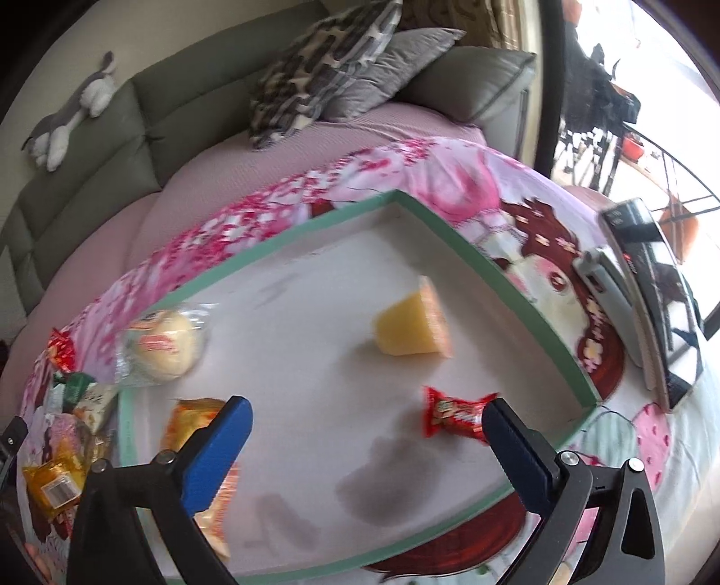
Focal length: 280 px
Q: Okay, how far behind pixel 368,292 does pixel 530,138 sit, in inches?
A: 20.6
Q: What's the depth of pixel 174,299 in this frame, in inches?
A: 8.2
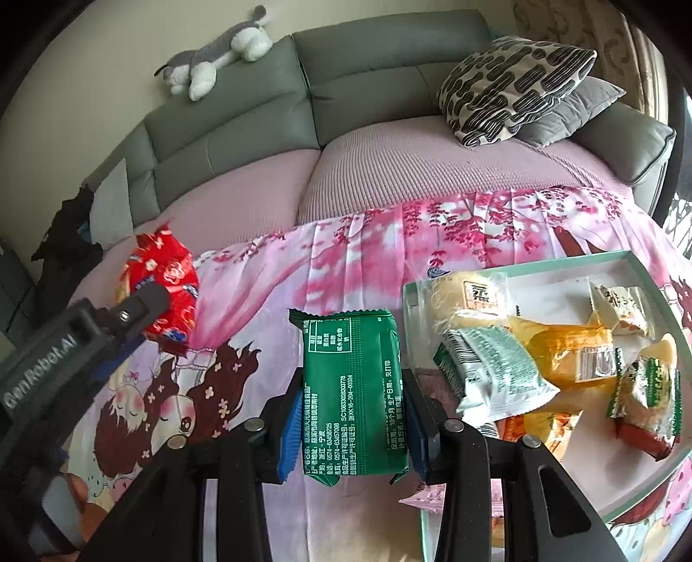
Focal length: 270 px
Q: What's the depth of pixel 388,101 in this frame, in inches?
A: 26.6
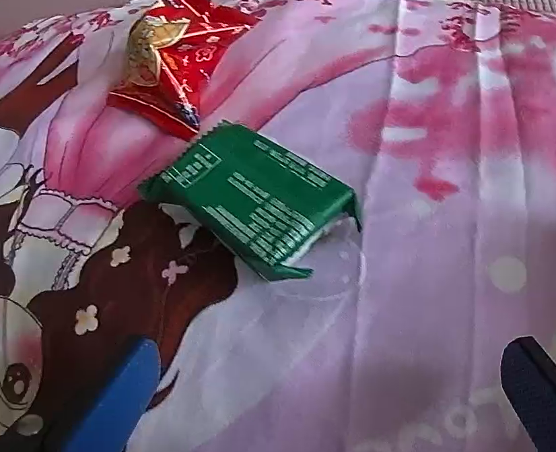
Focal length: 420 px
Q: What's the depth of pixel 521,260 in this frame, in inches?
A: 5.2
